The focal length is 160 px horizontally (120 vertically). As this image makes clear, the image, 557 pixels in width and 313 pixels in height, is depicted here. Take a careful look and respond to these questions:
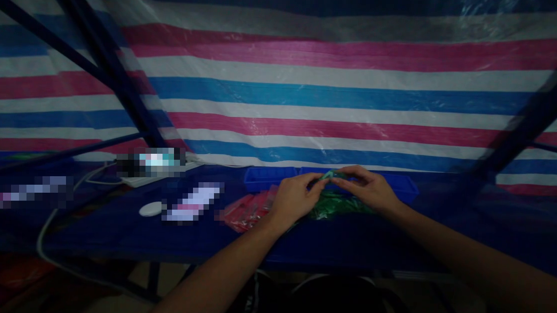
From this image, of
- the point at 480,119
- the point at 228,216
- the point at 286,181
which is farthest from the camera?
the point at 480,119

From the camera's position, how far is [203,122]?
2.013 feet

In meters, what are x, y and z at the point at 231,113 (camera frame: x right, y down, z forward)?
(-0.144, -0.175, 0.539)

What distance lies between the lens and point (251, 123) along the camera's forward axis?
1.782ft

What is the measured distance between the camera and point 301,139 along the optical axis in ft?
1.892

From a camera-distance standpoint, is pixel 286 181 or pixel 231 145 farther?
pixel 231 145

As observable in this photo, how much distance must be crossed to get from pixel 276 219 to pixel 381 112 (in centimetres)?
53.6

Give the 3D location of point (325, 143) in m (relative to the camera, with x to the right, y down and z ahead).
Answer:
(0.170, -0.062, 0.577)

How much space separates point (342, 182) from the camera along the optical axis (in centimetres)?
31.0

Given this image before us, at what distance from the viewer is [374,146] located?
563 millimetres

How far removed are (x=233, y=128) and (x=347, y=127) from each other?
387 millimetres

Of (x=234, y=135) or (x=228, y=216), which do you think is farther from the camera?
(x=234, y=135)

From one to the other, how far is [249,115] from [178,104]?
9.06 inches

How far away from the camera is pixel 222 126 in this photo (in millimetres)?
600

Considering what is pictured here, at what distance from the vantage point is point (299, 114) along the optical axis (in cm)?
54.1

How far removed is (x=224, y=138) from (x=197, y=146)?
0.130m

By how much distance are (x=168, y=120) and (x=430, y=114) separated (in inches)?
32.91

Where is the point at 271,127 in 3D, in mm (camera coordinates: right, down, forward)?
(-21, -127, 565)

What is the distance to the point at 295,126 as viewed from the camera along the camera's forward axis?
22.15 inches

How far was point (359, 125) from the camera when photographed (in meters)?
0.543

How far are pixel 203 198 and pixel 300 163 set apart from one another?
1.129ft

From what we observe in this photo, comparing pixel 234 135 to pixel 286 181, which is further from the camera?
pixel 234 135

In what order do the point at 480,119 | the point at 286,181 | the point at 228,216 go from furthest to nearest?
the point at 480,119 > the point at 228,216 > the point at 286,181
